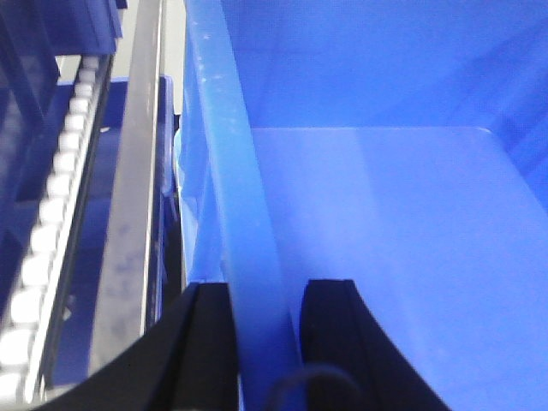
How much farther into the scene does the white roller track located at (51, 214) lie than the spot at (125, 347)? (in millimeters)
Answer: 128
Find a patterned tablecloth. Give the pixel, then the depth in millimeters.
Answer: No patterned tablecloth in view.
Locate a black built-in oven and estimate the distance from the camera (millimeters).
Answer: No black built-in oven visible.
Say whether the spot at (381, 301) sits closer to the lens than the spot at (523, 199) does.
Answer: Yes.
Can you tell how much farther the camera is from the spot at (134, 154) than from the spot at (131, 254)? (in millimeters)
Answer: 75
